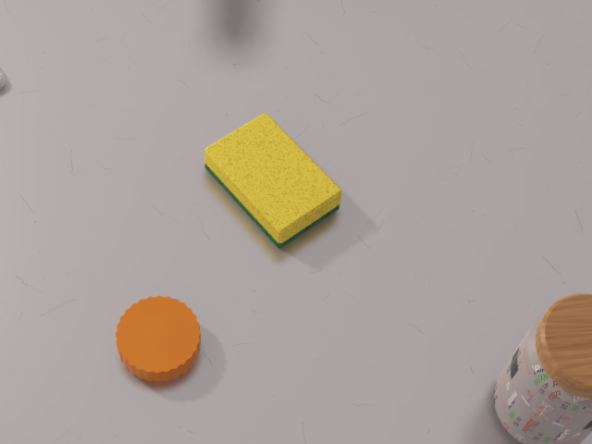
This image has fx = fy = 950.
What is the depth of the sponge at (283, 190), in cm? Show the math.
Real size ~ 9.5 cm
Endpoints: (231, 133), (315, 225)
Size in pixels = sqrt((315 - 231)**2 + (225 - 133)**2) = 125 px
Depth = focal length * real size / size in pixels = 950 * 9.5 / 125 = 72.2 cm
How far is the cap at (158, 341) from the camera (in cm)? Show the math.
Real size ~ 5.9 cm
Endpoints: (158, 296), (158, 381)
Size in pixels = 381 - 296 = 85 px
Depth = focal length * real size / size in pixels = 950 * 5.9 / 85 = 65.9 cm
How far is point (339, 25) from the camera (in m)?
0.83
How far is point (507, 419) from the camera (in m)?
0.63
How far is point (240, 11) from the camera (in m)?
0.83
